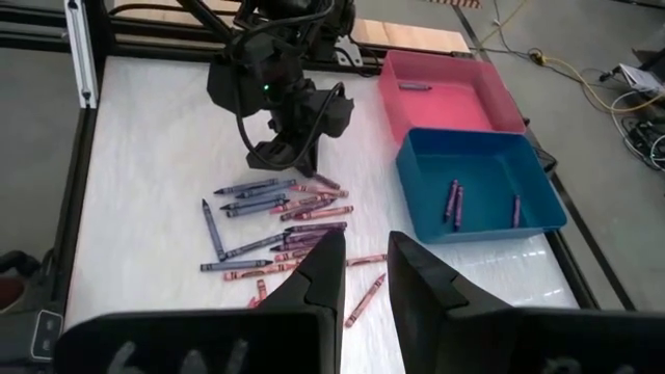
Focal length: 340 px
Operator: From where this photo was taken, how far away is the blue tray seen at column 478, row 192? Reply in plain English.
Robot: Somewhere near 0.610 metres.
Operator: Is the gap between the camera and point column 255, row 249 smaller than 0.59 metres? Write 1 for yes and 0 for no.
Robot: 1
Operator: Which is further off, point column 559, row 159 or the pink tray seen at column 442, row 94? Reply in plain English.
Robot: That's point column 559, row 159.
